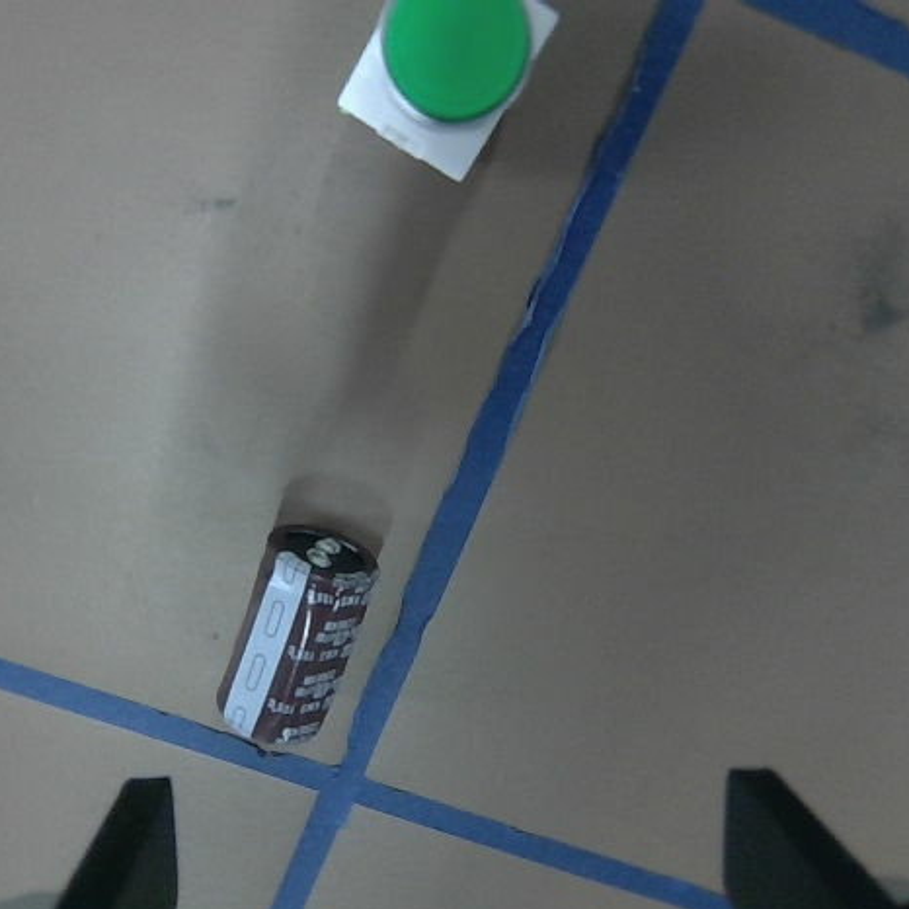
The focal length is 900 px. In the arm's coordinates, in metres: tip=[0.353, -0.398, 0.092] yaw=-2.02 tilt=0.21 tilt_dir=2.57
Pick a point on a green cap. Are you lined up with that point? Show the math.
Green cap: pixel (455, 53)
Going straight down, the gripper lands at: (425, 574)
Error right in the image ≈ 0.002 m
Error up in the image ≈ 0.124 m
Image right, in the arm's axes = (cos(yaw), sin(yaw)) = (cos(-2.02), sin(-2.02)) = (-0.434, -0.901)
Image up, in the arm's axes = (-sin(yaw), cos(yaw)) = (0.901, -0.434)
Move = error right × image right + error up × image up = 0.002 × (-0.434, -0.901) + 0.124 × (0.901, -0.434) = (0.111, -0.056) m
New position = tip + move = (0.353, -0.398) + (0.111, -0.056) = (0.464, -0.454) m
Length of the move = √(0.111² + (-0.056)²) = 0.124 m
Lined up (within 0.02 m)? 0.124 ≥ 0.02, so no
